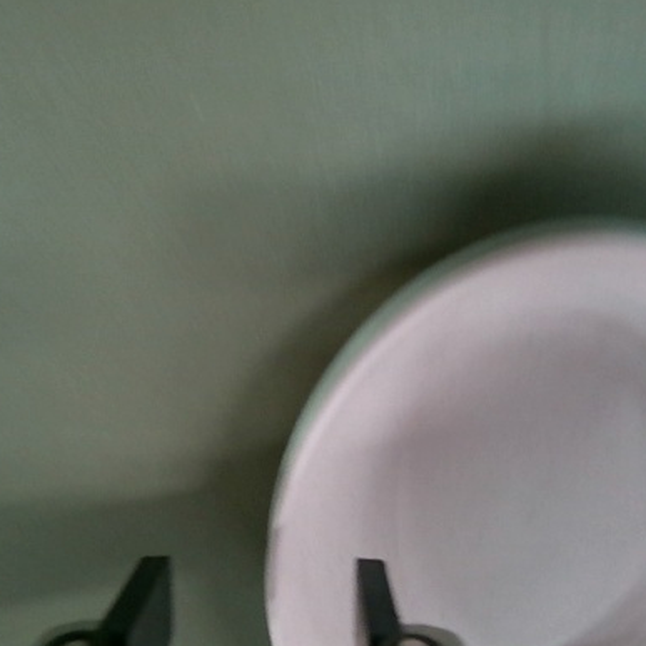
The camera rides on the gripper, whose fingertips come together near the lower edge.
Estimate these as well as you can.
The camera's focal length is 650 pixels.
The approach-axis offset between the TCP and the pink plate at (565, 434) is 51 mm.
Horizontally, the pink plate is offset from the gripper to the right.
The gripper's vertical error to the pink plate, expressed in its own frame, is 38 mm up.
